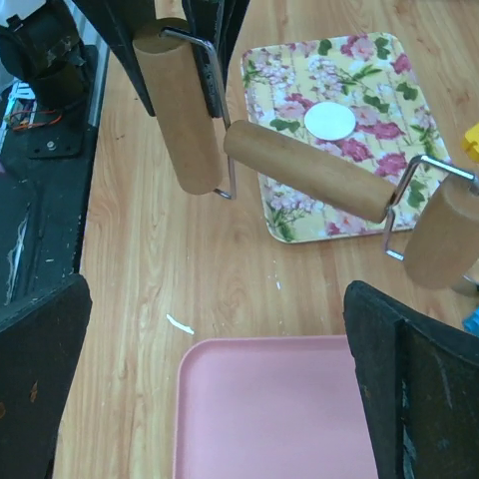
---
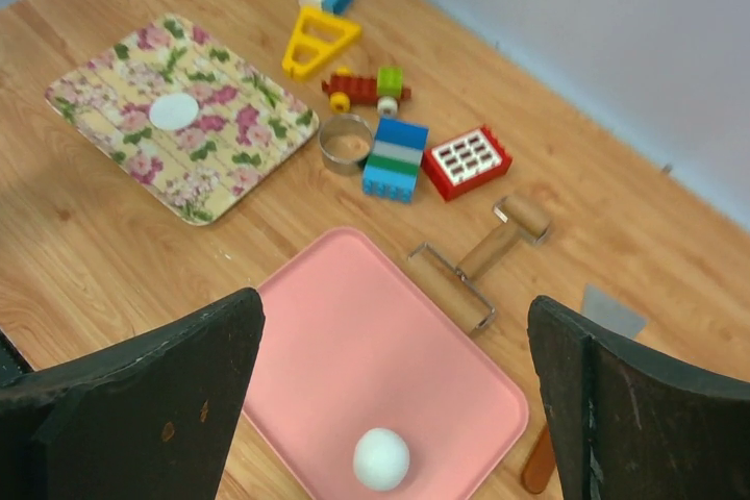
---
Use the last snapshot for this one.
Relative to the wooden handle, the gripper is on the left.
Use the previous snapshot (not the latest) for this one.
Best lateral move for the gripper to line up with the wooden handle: left.
